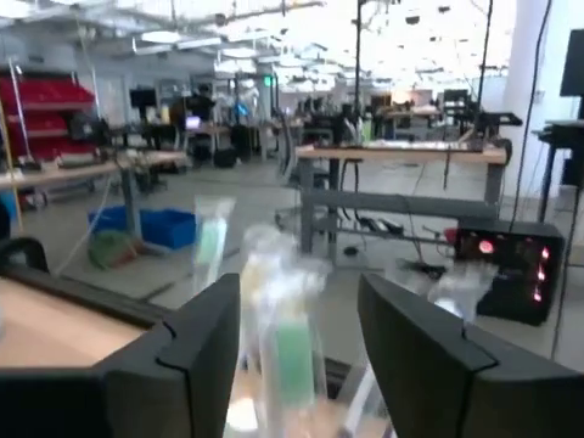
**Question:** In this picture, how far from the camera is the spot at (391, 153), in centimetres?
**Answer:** 247.2

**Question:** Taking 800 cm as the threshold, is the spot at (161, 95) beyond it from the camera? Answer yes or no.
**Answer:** No

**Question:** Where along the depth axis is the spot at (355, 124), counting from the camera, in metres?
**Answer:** 2.799

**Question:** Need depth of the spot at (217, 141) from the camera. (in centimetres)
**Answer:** 593.5

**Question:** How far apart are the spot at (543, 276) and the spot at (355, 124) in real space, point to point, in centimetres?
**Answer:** 145.1

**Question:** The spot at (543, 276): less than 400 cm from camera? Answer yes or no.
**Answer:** Yes

